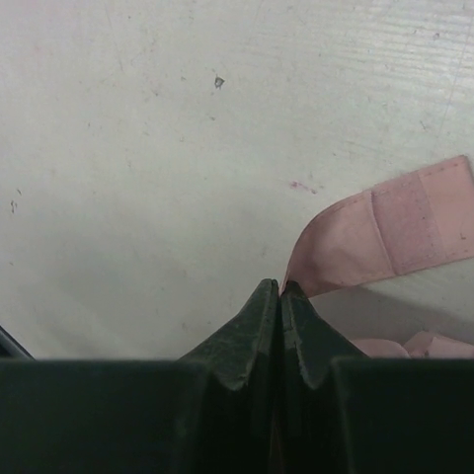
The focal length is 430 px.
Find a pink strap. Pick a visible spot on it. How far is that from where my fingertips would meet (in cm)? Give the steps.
Where the fingertips would meet: at (278, 289), depth ≈ 14.9 cm
Pink strap: at (408, 226), depth ≈ 14.0 cm
Forward = object depth - fingertip depth = 14.0 - 14.9 = -0.9 cm
Right of the fingertips ≈ 4.2 cm
Down from the fingertips ≈ -2.1 cm
Distance = sqrt(forward^2 + right^2 + down^2) = sqrt((-0.9)^2 + 4.2^2 + (-2.1)^2) = 4.8 cm
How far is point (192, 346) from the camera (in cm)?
21.1
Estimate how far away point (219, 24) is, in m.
0.167
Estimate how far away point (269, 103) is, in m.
0.161
